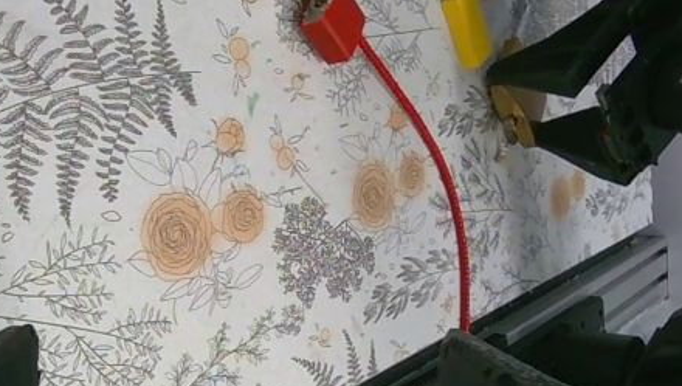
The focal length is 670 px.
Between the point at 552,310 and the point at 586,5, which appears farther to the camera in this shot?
the point at 586,5

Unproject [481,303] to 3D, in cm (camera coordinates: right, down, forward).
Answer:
(10.1, 8.2, 50.6)

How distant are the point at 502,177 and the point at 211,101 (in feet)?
0.932

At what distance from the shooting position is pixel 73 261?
10.17 inches

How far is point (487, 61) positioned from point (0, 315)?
39.4 cm

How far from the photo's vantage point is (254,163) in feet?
1.108

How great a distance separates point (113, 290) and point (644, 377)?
0.397m

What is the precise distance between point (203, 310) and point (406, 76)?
0.212 metres

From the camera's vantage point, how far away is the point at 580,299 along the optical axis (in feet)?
2.047

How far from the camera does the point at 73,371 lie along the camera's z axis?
256 millimetres

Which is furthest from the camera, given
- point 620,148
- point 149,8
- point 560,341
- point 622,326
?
point 622,326

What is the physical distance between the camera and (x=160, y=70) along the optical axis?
29.5 cm

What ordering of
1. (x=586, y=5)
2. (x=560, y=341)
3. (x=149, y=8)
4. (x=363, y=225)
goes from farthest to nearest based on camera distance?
(x=586, y=5) → (x=560, y=341) → (x=363, y=225) → (x=149, y=8)

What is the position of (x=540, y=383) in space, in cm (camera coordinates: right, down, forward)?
(3.1, 3.0, 10.8)

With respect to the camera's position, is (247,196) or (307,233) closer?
(247,196)

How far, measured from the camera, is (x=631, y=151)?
18.42 inches

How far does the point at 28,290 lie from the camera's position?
9.57 inches

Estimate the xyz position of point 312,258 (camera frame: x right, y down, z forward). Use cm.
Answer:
(-1.7, 3.6, 36.8)

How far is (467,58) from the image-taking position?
48.7 cm

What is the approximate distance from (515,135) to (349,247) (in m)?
0.205

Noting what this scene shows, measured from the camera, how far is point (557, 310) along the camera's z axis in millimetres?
589

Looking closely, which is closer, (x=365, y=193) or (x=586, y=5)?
(x=365, y=193)

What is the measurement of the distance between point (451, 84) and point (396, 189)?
98mm
